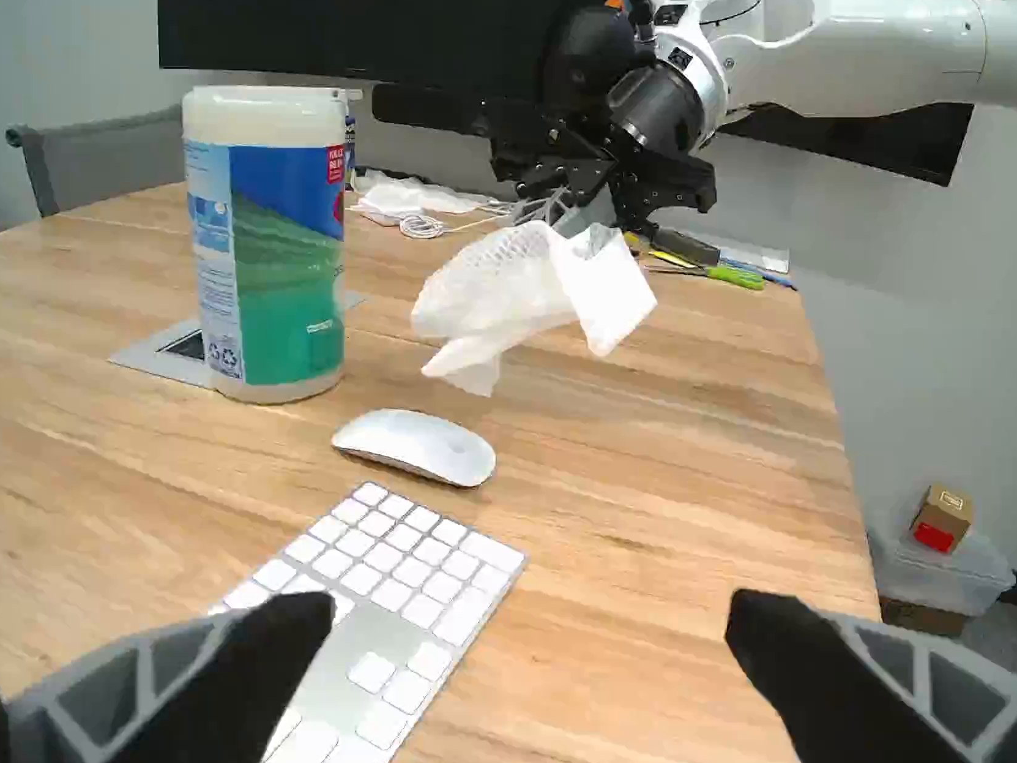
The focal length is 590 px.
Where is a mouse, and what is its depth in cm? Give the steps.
Location: (417, 446)
Edge pixels: (348, 423), (496, 467)
Size in pixels = √((496 - 348)² + (467 - 423)²) = 154 px
Actual size ≈ 10.8 cm
Distance from the camera = focal length × actual size / size in pixels = 590 × 10.8 / 154 = 41.4 cm
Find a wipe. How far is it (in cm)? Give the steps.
Location: (530, 302)
Edge pixels: (419, 337), (637, 264)
Size in pixels = √((637 - 419)² + (337 - 264)²) = 230 px
Actual size ≈ 12.0 cm
Distance from the camera = focal length × actual size / size in pixels = 590 × 12.0 / 230 = 30.8 cm
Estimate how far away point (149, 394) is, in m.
0.431
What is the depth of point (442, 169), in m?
1.304
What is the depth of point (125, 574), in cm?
28.6
